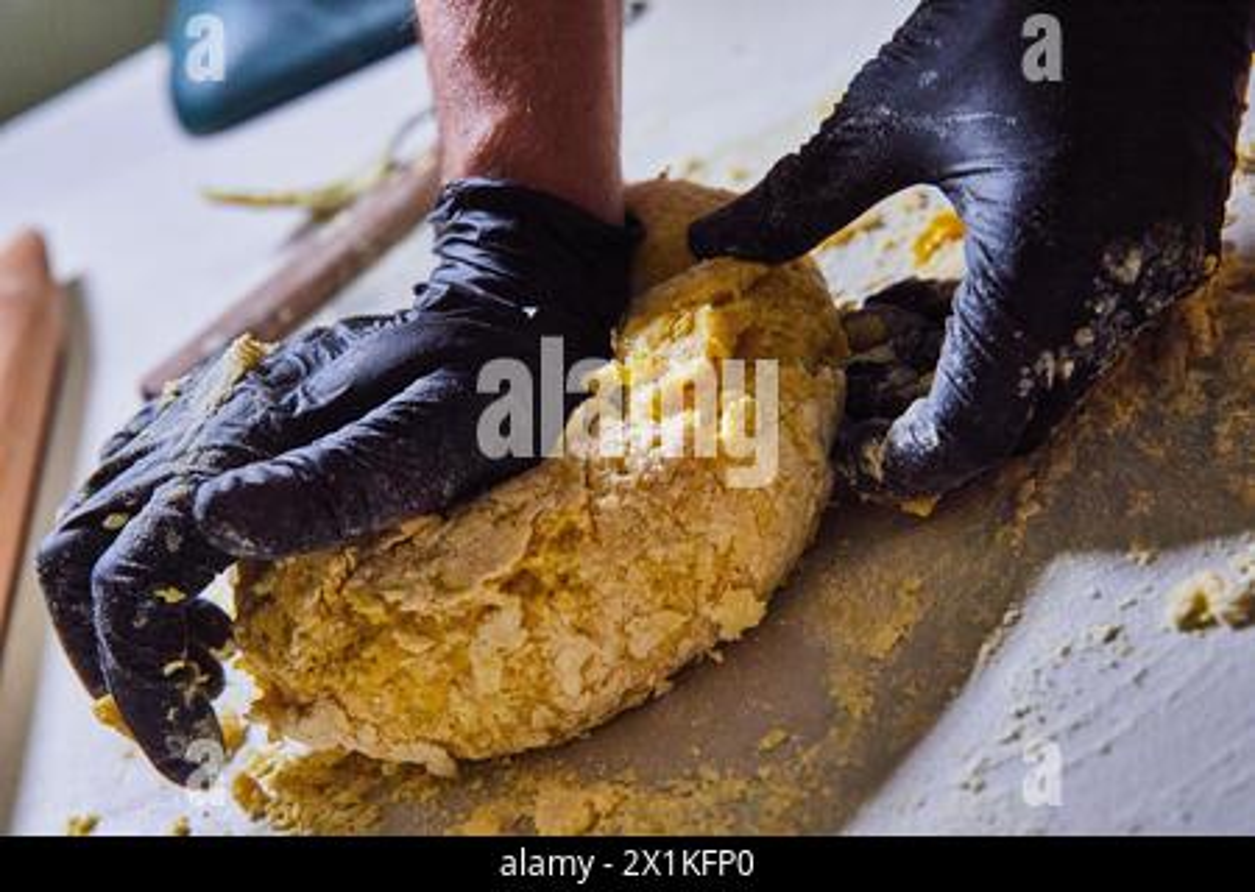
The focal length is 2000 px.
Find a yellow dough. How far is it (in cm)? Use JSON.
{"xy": [573, 539], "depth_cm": 54.3}
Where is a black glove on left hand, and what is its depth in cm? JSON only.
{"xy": [313, 455], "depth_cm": 52.7}
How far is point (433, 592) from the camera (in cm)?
53.9
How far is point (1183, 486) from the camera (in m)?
0.546
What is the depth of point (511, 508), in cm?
54.4
